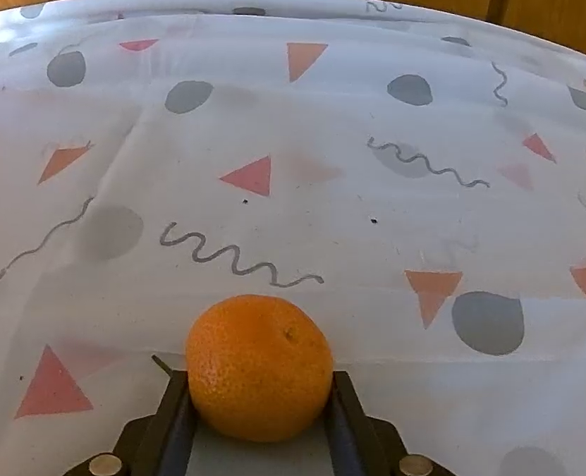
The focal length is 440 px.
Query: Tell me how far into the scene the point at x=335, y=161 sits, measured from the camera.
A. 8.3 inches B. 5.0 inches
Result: A.
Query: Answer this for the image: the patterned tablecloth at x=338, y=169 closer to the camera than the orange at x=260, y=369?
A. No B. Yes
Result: A.
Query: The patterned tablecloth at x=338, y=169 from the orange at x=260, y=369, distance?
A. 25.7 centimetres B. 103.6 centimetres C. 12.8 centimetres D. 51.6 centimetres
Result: C.
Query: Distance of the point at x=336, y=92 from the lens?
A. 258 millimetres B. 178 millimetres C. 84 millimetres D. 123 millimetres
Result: A.
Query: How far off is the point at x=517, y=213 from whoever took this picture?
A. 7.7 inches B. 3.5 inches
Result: A.
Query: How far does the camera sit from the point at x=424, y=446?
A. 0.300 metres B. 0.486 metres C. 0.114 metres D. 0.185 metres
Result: C.
